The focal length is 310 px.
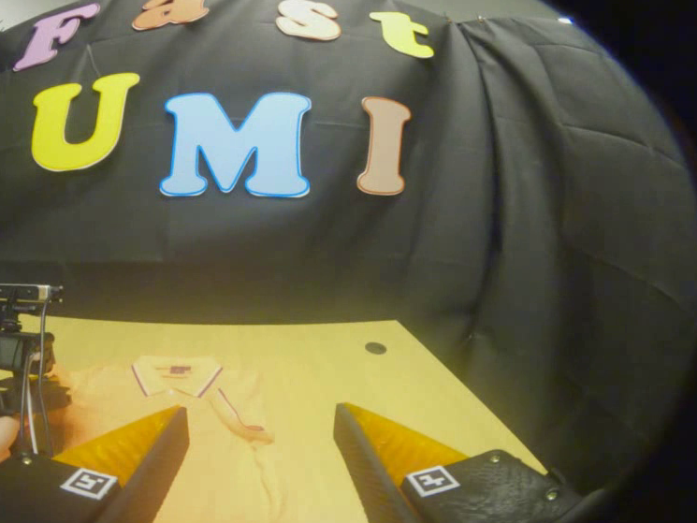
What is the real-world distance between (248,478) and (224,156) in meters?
0.687

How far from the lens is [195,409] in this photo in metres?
0.373

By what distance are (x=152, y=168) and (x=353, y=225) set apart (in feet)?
1.632

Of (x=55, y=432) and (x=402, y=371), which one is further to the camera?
(x=402, y=371)

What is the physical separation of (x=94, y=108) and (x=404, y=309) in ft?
3.395

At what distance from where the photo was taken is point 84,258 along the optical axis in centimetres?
49.1

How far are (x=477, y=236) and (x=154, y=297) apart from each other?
910mm

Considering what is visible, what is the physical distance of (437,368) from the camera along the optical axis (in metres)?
0.620

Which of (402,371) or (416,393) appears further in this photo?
(402,371)

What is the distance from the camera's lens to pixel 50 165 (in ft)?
1.314

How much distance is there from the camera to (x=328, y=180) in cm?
68.4

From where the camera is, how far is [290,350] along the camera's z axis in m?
0.609

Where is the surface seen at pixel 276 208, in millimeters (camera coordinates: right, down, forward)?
(-158, -139, 654)

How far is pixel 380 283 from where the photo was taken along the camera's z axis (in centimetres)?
81.1

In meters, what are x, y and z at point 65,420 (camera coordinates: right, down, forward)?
(-0.403, 0.277, 0.229)

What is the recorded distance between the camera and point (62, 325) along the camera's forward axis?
450 mm

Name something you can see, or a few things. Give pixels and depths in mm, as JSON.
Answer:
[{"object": "shirt", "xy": [223, 507], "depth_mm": 218}]
